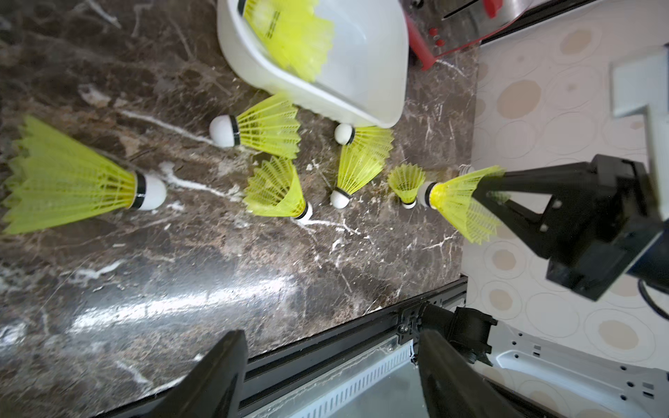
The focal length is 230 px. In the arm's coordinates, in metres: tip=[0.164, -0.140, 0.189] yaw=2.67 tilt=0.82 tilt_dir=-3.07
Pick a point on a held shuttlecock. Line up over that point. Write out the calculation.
Held shuttlecock: pixel (452, 202)
Going straight down, the gripper lands at: (205, 251)
Gap right in the picture ≈ 0.170 m
Gap up in the picture ≈ 0.044 m
Picture right, in the arm's axes = (cos(yaw), sin(yaw)) = (cos(2.67), sin(2.67)) = (-0.891, 0.454)
Picture up, in the arm's axes = (-sin(yaw), cos(yaw)) = (-0.454, -0.891)
Move = gap right · picture right + gap up · picture up = 0.170 · (-0.891, 0.454) + 0.044 · (-0.454, -0.891) = (-0.171, 0.038) m
Target = tip + move = (0.164, -0.140) + (-0.171, 0.038) = (-0.007, -0.102) m
Length of the move = √((-0.171)² + 0.038²) = 0.175 m
Lined up before the move (within 0.02 m)? 0.175 ≥ 0.02, so no
